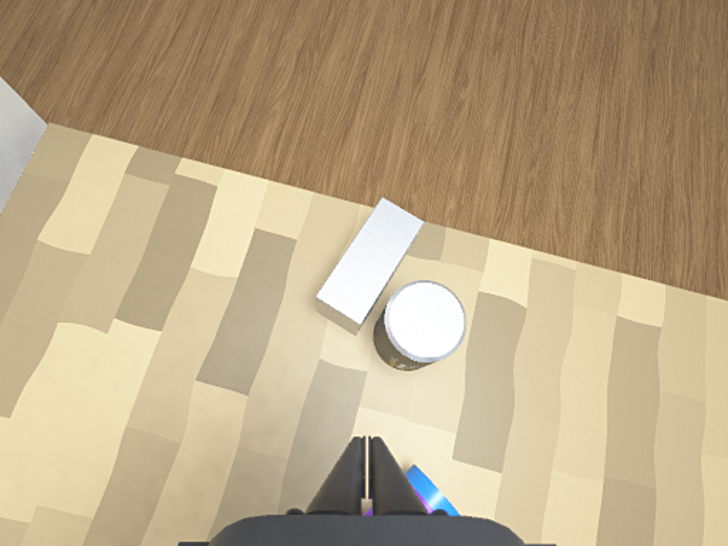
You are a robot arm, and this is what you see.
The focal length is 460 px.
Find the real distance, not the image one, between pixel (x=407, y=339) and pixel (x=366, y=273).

8.4cm

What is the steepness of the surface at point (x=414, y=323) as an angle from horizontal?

0 degrees

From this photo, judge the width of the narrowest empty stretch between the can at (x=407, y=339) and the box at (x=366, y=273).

1.1cm

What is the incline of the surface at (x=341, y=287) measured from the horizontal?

0 degrees

